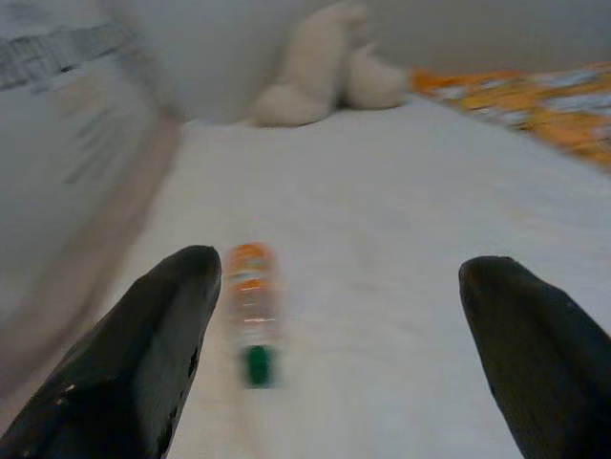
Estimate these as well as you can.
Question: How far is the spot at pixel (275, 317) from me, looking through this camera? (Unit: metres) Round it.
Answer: Maybe 0.43 m.

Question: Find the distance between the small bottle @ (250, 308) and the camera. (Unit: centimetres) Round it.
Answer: Estimated at 40 cm.

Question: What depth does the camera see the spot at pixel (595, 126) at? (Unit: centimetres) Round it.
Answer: It's 80 cm away.

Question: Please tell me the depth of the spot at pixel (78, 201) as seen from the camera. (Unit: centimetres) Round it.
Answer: Somewhere near 55 cm.

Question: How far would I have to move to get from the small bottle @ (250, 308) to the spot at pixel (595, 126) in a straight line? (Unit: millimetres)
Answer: 819 mm

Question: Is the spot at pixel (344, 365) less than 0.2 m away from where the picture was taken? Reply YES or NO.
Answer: NO

